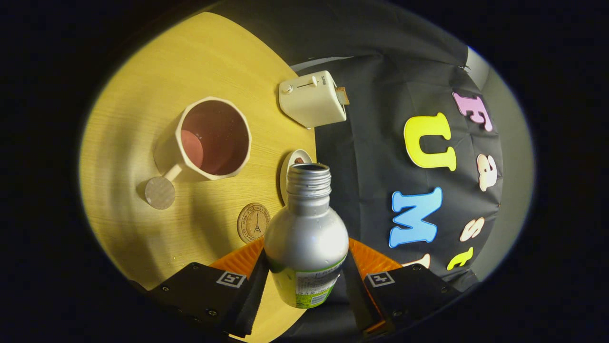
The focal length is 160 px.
- The round wooden coaster @ <253, 223> or the silver uncapped bottle @ <306, 233>, farther from camera?
- the round wooden coaster
- camera to the cream toaster @ <311, 97> distance pls
- 36.5 cm
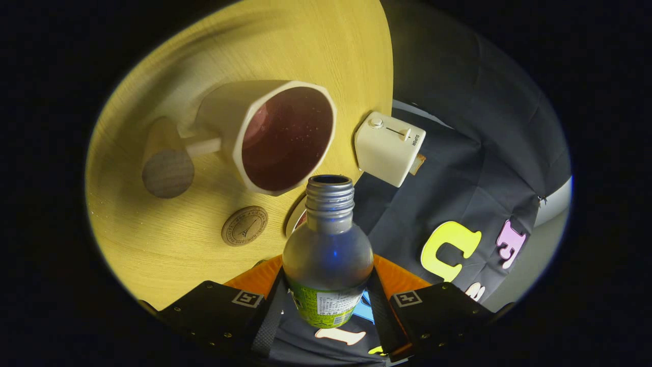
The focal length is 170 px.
- The spot at <414, 100> or the bottle @ <327, 255>, farther from camera?
- the spot at <414, 100>
- camera to the cup @ <285, 137> distance pls
- 14.4 cm
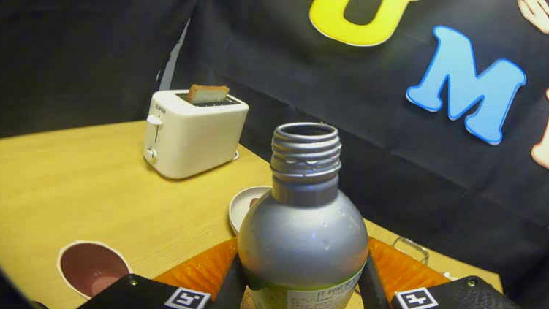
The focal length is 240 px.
- The spot at <391, 23> or the silver metal bottle @ <303, 237>, farther from camera?
- the spot at <391, 23>
- camera to the white toaster @ <192, 133> distance pls
- 44.7 cm
